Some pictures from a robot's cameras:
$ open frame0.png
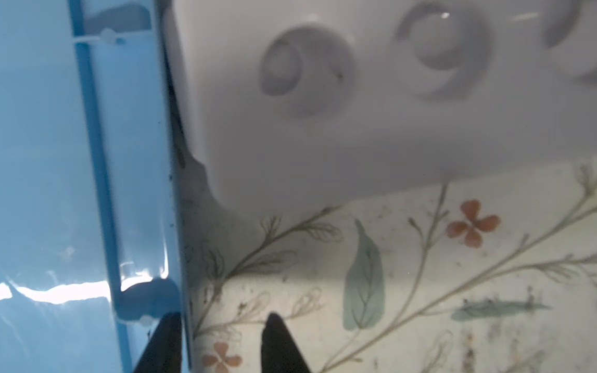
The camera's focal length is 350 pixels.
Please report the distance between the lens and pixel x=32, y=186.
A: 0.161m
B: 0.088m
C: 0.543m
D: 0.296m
B
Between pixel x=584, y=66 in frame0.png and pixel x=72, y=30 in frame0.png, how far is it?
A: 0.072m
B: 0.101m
B
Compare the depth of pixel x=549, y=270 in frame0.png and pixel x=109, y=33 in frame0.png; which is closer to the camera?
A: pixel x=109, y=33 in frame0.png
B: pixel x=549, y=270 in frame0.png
A
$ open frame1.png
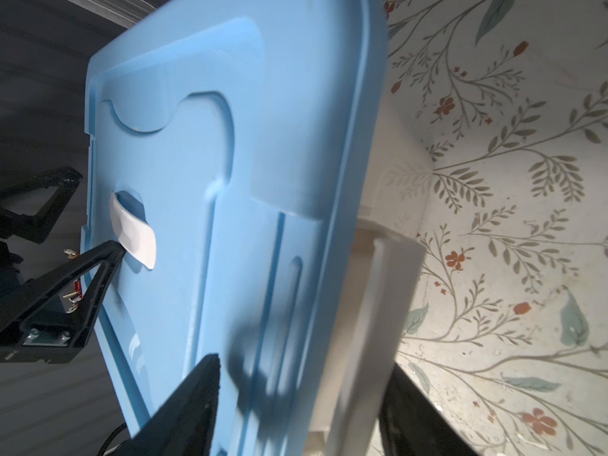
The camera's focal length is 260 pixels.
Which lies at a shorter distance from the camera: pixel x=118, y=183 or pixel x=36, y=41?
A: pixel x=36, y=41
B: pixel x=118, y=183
B
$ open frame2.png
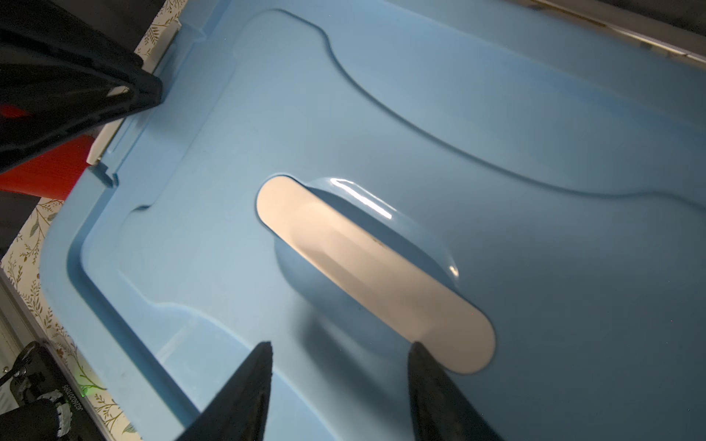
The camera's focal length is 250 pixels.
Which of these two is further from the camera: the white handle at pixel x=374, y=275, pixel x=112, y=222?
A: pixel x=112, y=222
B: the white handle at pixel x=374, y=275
A
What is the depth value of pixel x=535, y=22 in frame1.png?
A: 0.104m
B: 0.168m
B
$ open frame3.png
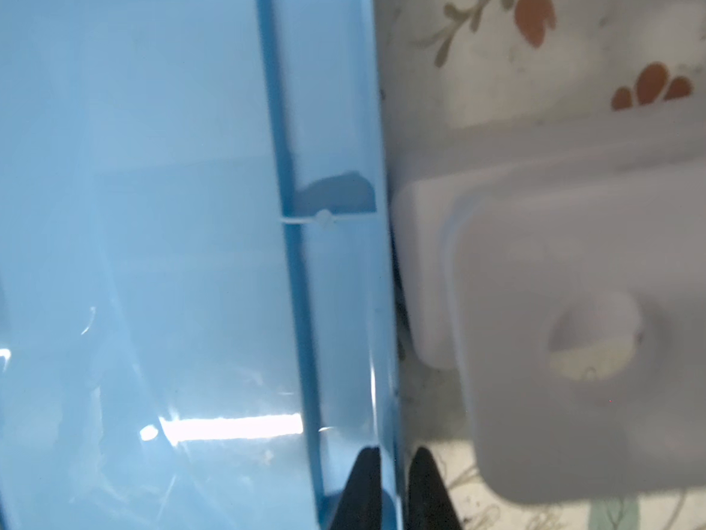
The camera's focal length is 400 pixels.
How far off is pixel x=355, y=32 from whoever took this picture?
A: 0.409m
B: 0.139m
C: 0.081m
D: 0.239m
C
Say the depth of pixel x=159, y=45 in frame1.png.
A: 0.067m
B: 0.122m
B
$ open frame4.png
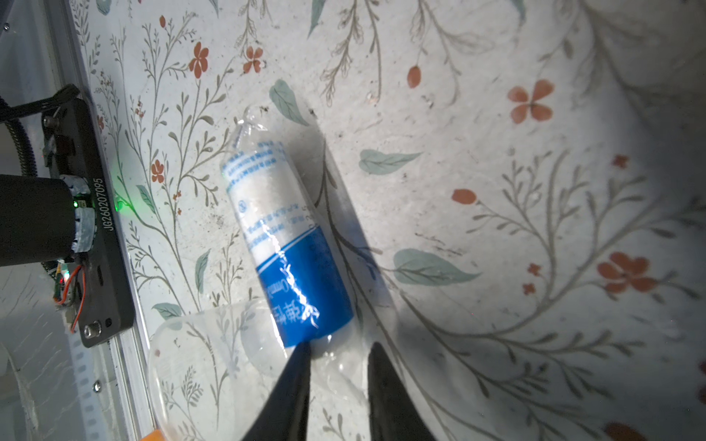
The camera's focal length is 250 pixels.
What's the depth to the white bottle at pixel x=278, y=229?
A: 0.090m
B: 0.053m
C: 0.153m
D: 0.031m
A
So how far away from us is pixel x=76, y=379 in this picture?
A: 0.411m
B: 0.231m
B
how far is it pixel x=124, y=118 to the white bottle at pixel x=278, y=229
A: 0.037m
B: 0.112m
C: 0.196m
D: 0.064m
C
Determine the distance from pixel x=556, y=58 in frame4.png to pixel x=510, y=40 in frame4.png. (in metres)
0.016m
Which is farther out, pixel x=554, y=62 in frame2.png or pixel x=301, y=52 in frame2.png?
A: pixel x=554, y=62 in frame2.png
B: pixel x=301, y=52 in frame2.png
B
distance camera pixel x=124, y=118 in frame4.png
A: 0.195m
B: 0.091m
A
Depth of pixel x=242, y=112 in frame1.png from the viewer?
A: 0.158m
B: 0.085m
B
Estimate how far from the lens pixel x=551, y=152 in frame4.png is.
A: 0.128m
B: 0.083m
B
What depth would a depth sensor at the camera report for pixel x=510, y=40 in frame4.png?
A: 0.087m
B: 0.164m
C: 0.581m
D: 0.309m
A
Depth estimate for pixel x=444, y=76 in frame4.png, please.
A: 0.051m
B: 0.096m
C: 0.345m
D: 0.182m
B
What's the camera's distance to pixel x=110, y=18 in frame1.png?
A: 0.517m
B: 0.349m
A
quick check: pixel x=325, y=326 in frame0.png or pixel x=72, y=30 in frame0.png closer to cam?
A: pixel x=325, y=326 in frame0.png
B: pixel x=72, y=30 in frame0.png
B
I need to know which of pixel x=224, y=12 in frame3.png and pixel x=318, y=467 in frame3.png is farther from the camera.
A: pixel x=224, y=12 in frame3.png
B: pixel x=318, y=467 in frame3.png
B
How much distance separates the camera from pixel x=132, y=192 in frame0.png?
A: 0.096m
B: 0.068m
A
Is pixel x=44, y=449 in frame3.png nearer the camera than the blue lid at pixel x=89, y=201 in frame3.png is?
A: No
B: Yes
A
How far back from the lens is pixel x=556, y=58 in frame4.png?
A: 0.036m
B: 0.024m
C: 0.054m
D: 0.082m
D
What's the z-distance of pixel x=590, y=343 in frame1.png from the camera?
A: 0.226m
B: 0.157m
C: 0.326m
B
